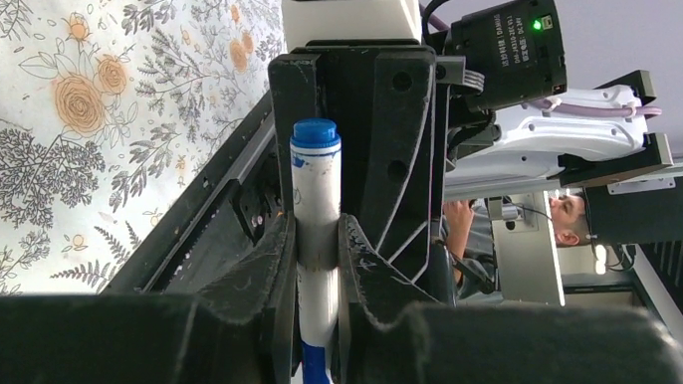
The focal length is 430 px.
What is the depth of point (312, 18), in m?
0.17
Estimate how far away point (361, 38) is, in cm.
17.7
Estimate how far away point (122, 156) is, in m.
0.32
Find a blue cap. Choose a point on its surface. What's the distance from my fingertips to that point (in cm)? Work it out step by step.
Where the fingertips would meet: pixel (315, 223), depth ≈ 14.9 cm
Blue cap: pixel (315, 130), depth ≈ 12.2 cm
Ahead = object depth - fingertip depth = 12.2 - 14.9 = -2.7 cm
Right of the fingertips ≈ 0.0 cm
Down from the fingertips ≈ -3.0 cm
Distance = √(ahead² + right² + down²) = √((-2.7)² + 0.0² + (-3.0)²) = 4.0 cm
